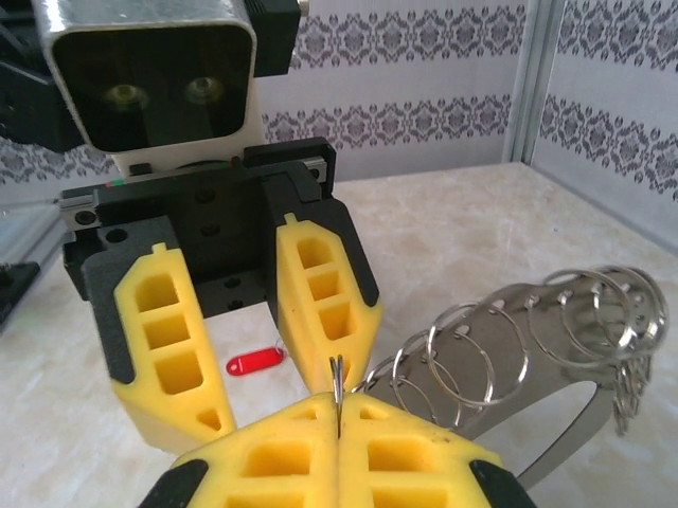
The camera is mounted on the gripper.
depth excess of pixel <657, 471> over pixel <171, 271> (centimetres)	14.1
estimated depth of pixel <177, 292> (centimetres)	11.6
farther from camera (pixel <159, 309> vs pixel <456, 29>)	pixel <456, 29>
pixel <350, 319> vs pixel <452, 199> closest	pixel <350, 319>
